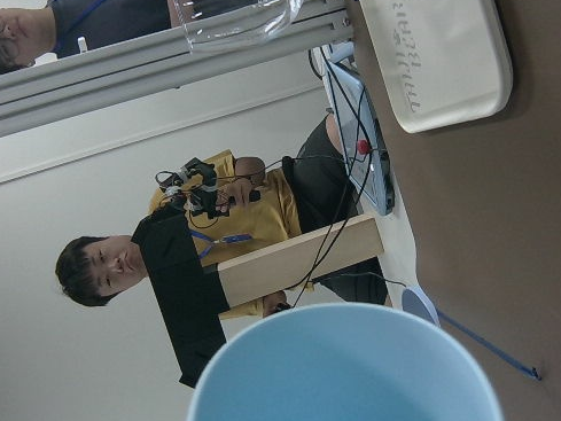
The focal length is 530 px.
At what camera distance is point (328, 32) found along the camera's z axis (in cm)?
62.3

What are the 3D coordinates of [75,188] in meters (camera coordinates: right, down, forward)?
(-0.931, -0.100, 2.464)

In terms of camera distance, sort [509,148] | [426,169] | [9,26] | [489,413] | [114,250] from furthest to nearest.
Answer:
[114,250], [9,26], [426,169], [509,148], [489,413]

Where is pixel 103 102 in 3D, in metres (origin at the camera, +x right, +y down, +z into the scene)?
(-0.198, -0.121, 0.604)

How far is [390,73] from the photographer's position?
1.762 feet

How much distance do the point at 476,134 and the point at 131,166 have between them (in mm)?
2242

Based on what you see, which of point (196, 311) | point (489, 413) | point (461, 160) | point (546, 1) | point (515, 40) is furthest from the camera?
point (196, 311)

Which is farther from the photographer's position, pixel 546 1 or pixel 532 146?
pixel 532 146

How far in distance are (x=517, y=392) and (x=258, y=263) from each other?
832mm

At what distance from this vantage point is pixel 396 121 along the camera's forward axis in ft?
1.92

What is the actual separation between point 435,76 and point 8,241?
2.43m

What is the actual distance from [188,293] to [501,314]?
893 millimetres

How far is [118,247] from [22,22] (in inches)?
28.17

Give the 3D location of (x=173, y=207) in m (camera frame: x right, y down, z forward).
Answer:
(-0.245, -0.008, 1.240)

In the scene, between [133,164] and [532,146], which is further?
[133,164]

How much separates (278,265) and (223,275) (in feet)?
0.43

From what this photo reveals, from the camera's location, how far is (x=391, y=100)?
543mm

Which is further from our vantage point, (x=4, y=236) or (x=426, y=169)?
(x=4, y=236)

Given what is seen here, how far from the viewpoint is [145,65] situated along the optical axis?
0.61m

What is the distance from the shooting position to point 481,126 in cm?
39.6

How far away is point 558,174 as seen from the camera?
0.32m

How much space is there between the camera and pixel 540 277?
1.230ft

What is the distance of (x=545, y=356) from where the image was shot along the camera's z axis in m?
0.40
